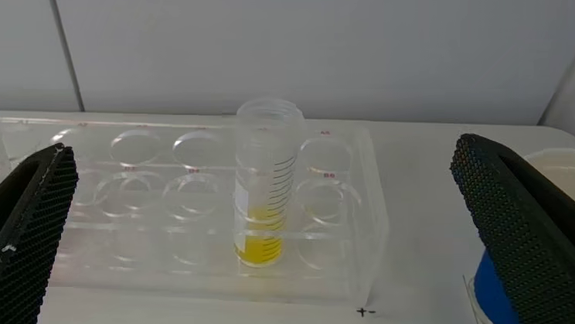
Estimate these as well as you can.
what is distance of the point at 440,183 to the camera Estimated at 15.0 in.
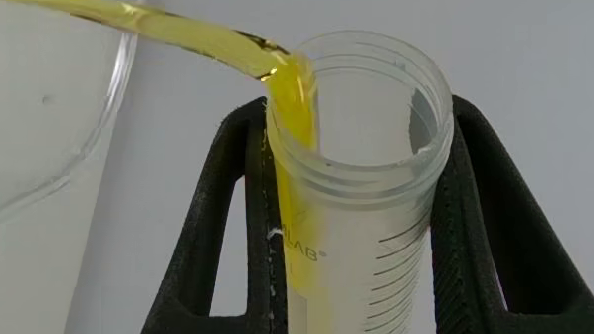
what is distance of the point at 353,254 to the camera Estimated at 5.8 in.
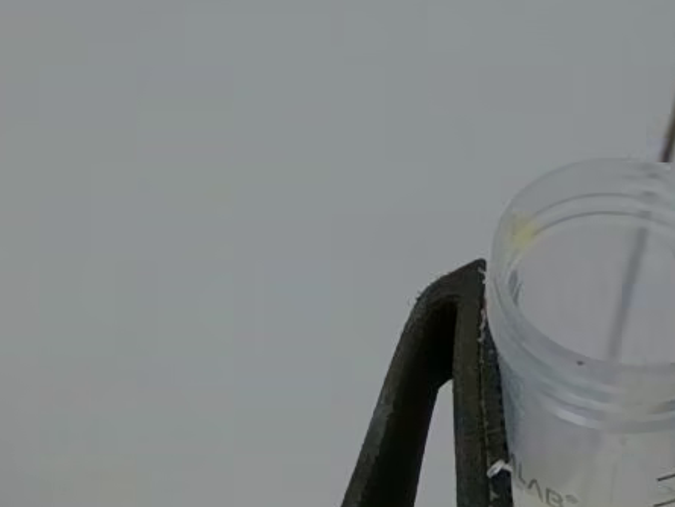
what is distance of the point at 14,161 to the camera Estimated at 17.7 in.
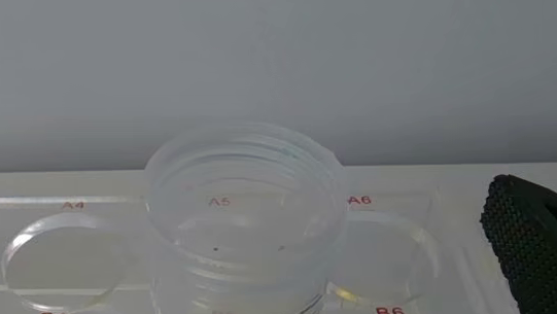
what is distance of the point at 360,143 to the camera Estimated at 12.4 in.
